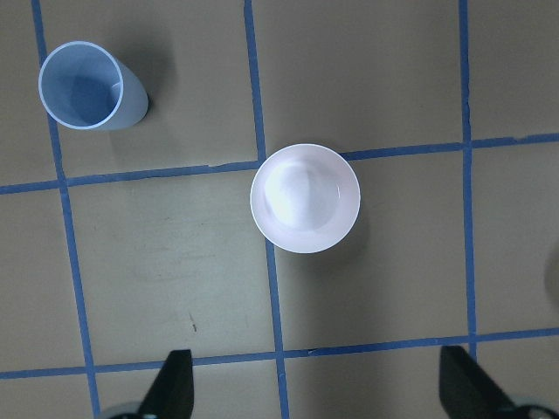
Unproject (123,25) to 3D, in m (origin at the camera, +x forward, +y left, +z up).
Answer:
(0.460, 0.180, 0.211)

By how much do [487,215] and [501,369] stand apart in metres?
0.198

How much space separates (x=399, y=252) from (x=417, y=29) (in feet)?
0.846

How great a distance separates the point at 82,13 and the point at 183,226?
10.56 inches

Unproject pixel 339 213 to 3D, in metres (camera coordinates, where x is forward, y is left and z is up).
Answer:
(0.471, -0.067, -0.003)

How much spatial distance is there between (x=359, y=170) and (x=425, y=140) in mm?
84

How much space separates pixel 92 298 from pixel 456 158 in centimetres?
47.1

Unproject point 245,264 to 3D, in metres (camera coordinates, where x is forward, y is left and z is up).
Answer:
(0.493, 0.044, -0.064)

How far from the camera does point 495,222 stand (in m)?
0.483

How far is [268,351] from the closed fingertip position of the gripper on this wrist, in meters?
0.367

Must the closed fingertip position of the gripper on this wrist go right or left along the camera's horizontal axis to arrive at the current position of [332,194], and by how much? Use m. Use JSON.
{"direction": "right", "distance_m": 0.047}

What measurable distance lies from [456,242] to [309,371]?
0.241 m

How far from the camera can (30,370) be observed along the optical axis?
20.17 inches

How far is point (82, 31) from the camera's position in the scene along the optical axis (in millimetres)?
462

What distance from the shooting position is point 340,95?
46.7 centimetres

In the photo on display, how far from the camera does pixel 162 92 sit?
46.9 cm

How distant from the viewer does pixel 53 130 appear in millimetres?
476

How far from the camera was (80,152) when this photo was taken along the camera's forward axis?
18.83 inches

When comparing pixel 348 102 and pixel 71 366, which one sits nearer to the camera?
pixel 348 102

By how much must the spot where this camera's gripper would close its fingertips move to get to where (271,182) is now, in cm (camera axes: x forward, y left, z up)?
(31.3, 2.5, 9.2)

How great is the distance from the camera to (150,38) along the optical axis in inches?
18.16

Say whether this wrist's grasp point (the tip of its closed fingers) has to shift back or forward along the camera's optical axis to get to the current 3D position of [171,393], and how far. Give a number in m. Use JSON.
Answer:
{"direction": "back", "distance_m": 0.041}

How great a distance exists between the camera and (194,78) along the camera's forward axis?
46.6 centimetres
